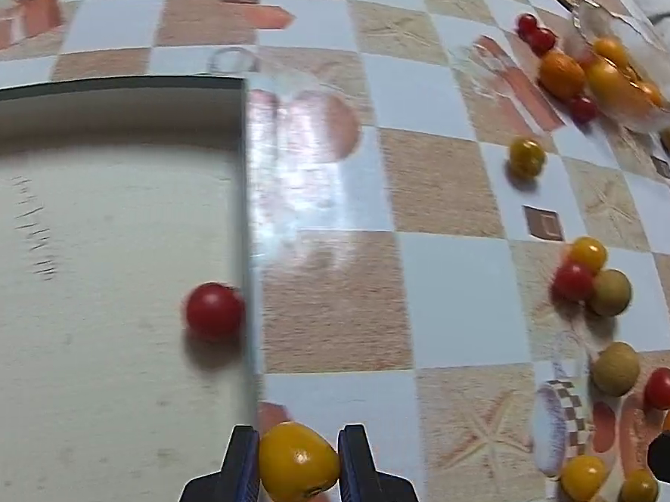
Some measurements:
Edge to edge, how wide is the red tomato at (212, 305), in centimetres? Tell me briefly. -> Measured across, the red tomato at (212, 305) comes to 2.2 centimetres.
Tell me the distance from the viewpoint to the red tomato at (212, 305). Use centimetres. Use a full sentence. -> In camera coordinates, the red tomato at (212, 305) has a depth of 17.0 centimetres.
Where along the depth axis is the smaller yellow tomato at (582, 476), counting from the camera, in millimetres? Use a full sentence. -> In camera coordinates, the smaller yellow tomato at (582, 476) has a depth of 174 millimetres.
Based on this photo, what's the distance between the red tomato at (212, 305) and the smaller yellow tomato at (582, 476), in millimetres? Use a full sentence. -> The segment joining the red tomato at (212, 305) and the smaller yellow tomato at (582, 476) has a length of 176 millimetres.
